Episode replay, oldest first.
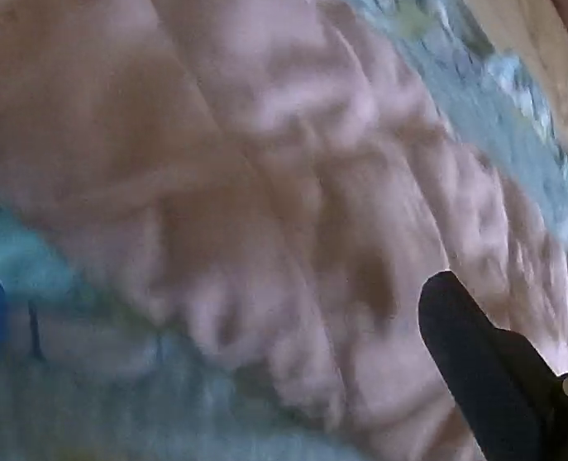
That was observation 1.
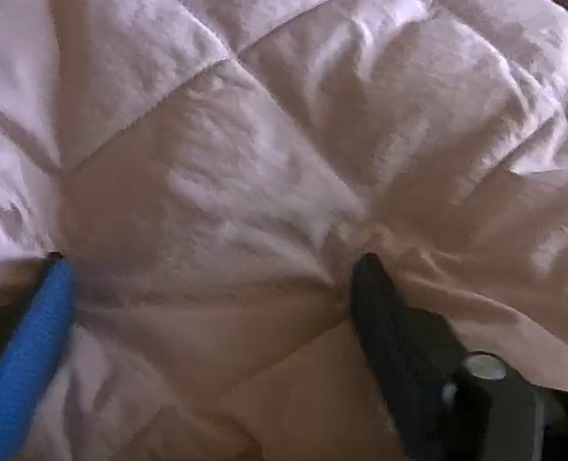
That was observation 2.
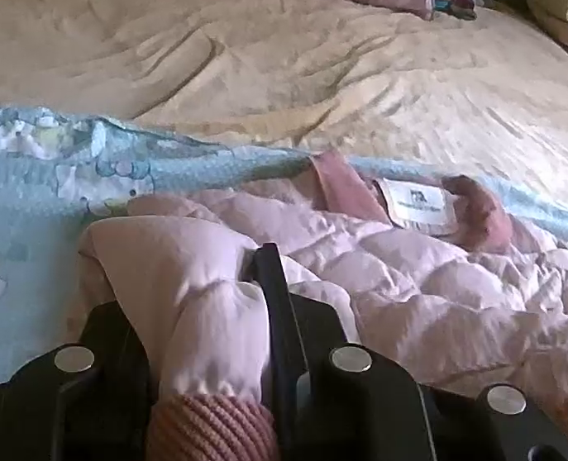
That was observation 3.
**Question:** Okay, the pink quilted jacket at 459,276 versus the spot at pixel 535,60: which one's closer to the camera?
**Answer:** pink quilted jacket at 459,276

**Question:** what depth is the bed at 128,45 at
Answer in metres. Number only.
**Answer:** 0.757

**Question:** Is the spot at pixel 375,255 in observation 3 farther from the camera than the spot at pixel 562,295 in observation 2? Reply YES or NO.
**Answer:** YES.

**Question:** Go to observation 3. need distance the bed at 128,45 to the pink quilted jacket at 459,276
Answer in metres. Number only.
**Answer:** 0.635

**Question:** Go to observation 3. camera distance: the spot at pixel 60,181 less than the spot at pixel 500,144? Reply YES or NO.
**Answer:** YES.

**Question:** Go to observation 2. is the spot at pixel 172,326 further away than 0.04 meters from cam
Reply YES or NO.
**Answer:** YES.

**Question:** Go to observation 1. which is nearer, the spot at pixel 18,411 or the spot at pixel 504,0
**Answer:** spot at pixel 18,411

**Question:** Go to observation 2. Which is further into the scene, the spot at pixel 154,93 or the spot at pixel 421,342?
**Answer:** spot at pixel 154,93

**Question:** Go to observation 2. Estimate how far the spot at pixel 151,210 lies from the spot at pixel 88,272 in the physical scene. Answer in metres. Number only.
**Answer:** 0.019

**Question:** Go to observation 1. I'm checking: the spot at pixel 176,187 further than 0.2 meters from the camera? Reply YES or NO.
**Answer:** NO.

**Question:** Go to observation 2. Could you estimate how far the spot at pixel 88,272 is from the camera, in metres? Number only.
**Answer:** 0.100

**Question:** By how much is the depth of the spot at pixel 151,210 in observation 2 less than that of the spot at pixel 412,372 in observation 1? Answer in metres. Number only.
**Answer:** 0.031

